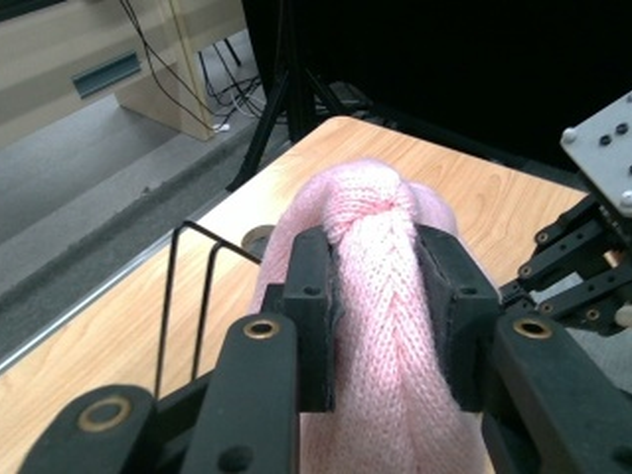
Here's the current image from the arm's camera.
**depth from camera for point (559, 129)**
About 120.3cm.

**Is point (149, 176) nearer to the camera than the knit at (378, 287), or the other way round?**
The knit at (378, 287) is closer to the camera.

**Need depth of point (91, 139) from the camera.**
I'd say 171.3cm.

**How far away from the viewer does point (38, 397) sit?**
It's 34.4cm away.

